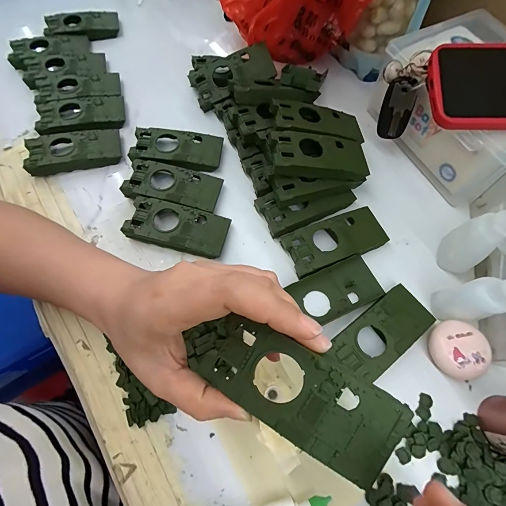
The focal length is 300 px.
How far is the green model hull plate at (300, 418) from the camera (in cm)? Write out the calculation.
Endpoints: (199, 325), (387, 461)
Actual size ≈ 12.2 cm
Size in the image = sqrt((387 - 199)^2 + (461 - 325)^2) = 232 px
Distance from the camera = focal length * actual size / size in the image = 300 * 12.2 / 232 = 15.8 cm
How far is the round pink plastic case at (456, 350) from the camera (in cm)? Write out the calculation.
Endpoints: (428, 350), (491, 350)
Actual size ≈ 5.6 cm
Size in the image = 491 - 428 = 63 px
Distance from the camera = focal length * actual size / size in the image = 300 * 5.6 / 63 = 26.7 cm
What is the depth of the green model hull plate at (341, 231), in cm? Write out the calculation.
Endpoints: (290, 257), (379, 223)
Actual size ≈ 9.8 cm
Size in the image = sqrt((379 - 290)^2 + (257 - 223)^2) = 95 px
Distance from the camera = focal length * actual size / size in the image = 300 * 9.8 / 95 = 30.9 cm
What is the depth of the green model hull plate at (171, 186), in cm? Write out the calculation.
Endpoints: (124, 180), (218, 199)
Actual size ≈ 10.7 cm
Size in the image = sqrt((218 - 124)^2 + (199 - 180)^2) = 96 px
Distance from the camera = focal length * actual size / size in the image = 300 * 10.7 / 96 = 33.4 cm
